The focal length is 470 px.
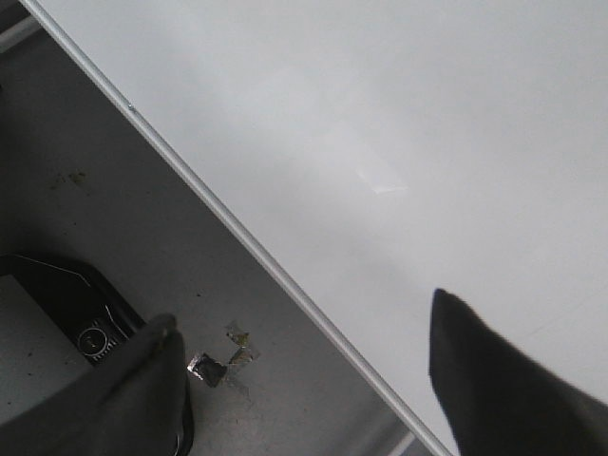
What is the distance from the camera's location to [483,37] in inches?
9.86

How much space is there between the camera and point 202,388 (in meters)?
1.03

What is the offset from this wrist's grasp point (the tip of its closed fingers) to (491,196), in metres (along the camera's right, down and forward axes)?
(0.113, -0.045, 0.169)

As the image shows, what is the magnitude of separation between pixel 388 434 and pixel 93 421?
1129 mm

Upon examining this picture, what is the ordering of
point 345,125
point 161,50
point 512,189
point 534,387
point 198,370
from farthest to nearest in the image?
point 198,370 > point 161,50 > point 345,125 > point 512,189 > point 534,387

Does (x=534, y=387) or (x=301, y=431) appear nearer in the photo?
(x=534, y=387)

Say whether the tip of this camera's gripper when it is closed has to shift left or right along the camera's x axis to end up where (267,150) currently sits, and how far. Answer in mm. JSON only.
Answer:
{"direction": "left", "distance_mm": 29}

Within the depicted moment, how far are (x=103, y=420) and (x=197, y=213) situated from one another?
1.06 metres

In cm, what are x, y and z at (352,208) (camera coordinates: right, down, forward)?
(3.9, -0.6, 34.8)

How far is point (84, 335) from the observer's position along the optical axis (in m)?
0.85

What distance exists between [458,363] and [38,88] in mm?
1281

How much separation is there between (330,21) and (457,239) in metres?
0.16

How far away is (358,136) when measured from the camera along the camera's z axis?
1.042 ft

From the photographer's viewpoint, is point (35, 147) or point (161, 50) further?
point (35, 147)

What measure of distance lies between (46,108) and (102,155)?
0.583 ft

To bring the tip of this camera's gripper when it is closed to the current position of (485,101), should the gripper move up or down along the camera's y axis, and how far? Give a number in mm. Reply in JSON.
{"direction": "up", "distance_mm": 97}

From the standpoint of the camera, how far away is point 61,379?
72.9cm

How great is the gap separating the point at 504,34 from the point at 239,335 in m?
0.93

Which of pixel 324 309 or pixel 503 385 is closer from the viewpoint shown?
pixel 503 385

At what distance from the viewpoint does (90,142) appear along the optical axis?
112.2cm

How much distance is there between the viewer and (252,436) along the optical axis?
3.376 feet

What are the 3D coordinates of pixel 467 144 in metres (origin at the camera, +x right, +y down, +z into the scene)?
(0.099, -0.043, 0.280)

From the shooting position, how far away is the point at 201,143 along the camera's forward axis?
40.8cm

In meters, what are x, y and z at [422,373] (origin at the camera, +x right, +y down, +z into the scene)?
(0.098, 0.127, 0.381)

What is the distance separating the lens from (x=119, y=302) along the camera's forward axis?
100.6 centimetres

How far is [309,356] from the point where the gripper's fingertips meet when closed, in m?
1.00

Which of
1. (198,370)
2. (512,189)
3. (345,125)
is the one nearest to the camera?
(512,189)
